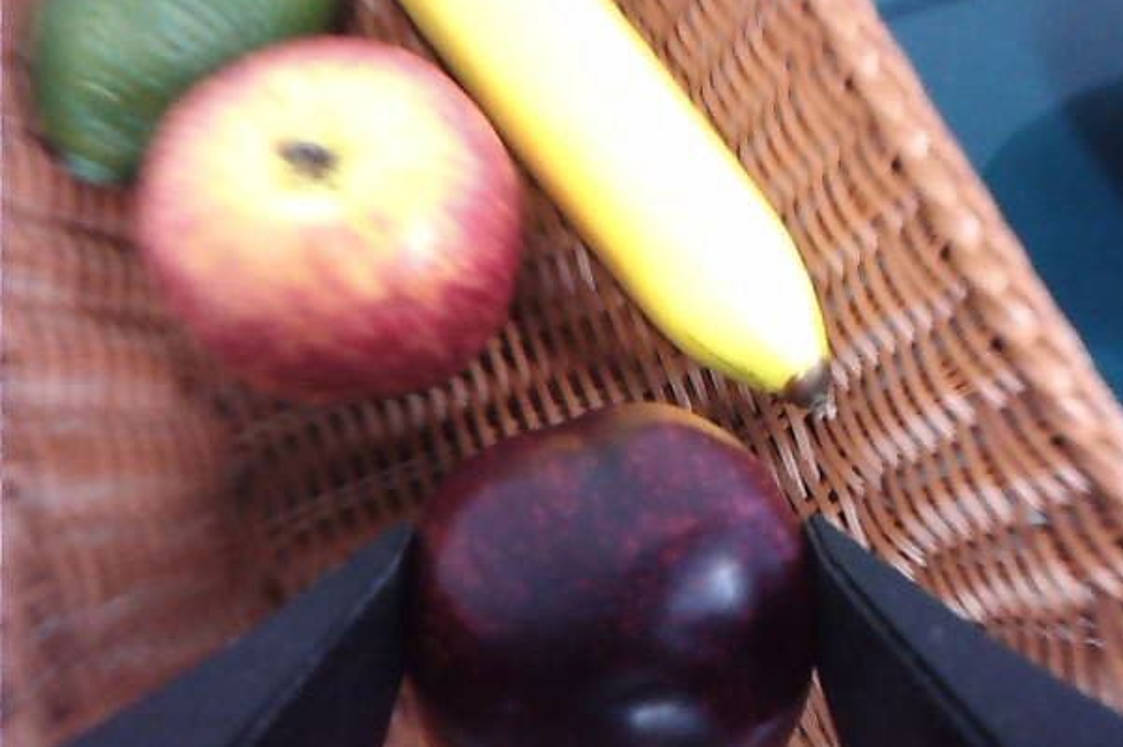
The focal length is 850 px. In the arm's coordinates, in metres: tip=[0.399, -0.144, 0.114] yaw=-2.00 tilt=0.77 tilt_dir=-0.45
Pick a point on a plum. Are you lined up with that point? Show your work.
Plum: at (615, 592)
Where the gripper would land if lowered straight down: (618, 544)
Gap right in the image ≈ 0.000 m
Gap up in the image ≈ -0.009 m
Image right, in the arm's axes = (cos(yaw), sin(yaw)) = (cos(-2.00), sin(-2.00)) = (-0.416, -0.909)
Image up, in the arm's axes = (-sin(yaw), cos(yaw)) = (0.909, -0.416)
Move = gap right × image right + gap up × image up = 0.000 × (-0.416, -0.909) + (-0.009) × (0.909, -0.416) = (-0.008, 0.004) m
Target = tip + move = (0.399, -0.144) + (-0.008, 0.004) = (0.391, -0.140) m
Distance to move = √((-0.008)² + 0.004²) = 0.009 m
Lined up (within 0.02 m)? 0.009 < 0.02, so yes
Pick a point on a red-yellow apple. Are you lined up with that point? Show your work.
Red-yellow apple: at (327, 210)
Where the gripper would land if lowered straight down: (618, 544)
Gap right in the image ≈ -0.048 m
Gap up in the image ≈ 0.056 m
Image right, in the arm's axes = (cos(yaw), sin(yaw)) = (cos(-2.00), sin(-2.00)) = (-0.416, -0.909)
Image up, in the arm's axes = (-sin(yaw), cos(yaw)) = (0.909, -0.416)
Move = gap right × image right + gap up × image up = -0.048 × (-0.416, -0.909) + 0.056 × (0.909, -0.416) = (0.071, 0.020) m
Target = tip + move = (0.399, -0.144) + (0.071, 0.020) = (0.470, -0.124) m
Distance to move = √(0.071² + 0.020²) = 0.074 m
Lined up (within 0.02 m)? 0.074 ≥ 0.02, so no
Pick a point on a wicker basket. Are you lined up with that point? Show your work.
Wicker basket: at (935, 361)
Where the gripper would land if lowered straight down: (618, 544)
Gap right in the image ≈ 0.066 m
Gap up in the image ≈ 0.042 m
Image right, in the arm's axes = (cos(yaw), sin(yaw)) = (cos(-2.00), sin(-2.00)) = (-0.416, -0.909)
Image up, in the arm's axes = (-sin(yaw), cos(yaw)) = (0.909, -0.416)
Move = gap right × image right + gap up × image up = 0.066 × (-0.416, -0.909) + 0.042 × (0.909, -0.416) = (0.011, -0.077) m
Target = tip + move = (0.399, -0.144) + (0.011, -0.077) = (0.410, -0.221) m
Distance to move = √(0.011² + (-0.077)²) = 0.078 m
Lined up (within 0.02 m)? 0.078 ≥ 0.02, so no
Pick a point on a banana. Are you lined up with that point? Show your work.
Banana: at (598, 154)
Where the gripper would land if lowered straight down: (618, 544)
Gap right in the image ≈ -0.003 m
Gap up in the image ≈ 0.088 m
Image right, in the arm's axes = (cos(yaw), sin(yaw)) = (cos(-2.00), sin(-2.00)) = (-0.416, -0.909)
Image up, in the arm's axes = (-sin(yaw), cos(yaw)) = (0.909, -0.416)
Move = gap right × image right + gap up × image up = -0.003 × (-0.416, -0.909) + 0.088 × (0.909, -0.416) = (0.081, -0.034) m
Target = tip + move = (0.399, -0.144) + (0.081, -0.034) = (0.480, -0.178) m
Distance to move = √(0.081² + (-0.034)²) = 0.088 m
Lined up (within 0.02 m)? 0.088 ≥ 0.02, so no
